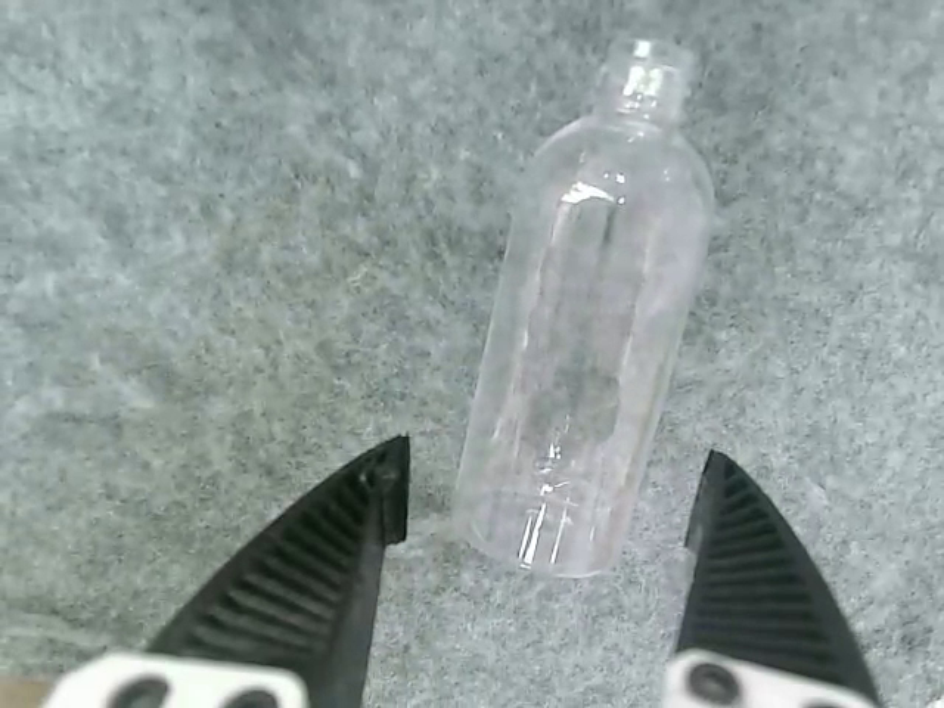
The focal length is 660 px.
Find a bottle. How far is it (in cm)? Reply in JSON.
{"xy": [608, 242], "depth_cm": 16.4}
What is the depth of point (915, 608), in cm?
21.5
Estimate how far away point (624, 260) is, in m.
0.166
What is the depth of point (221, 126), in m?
0.143
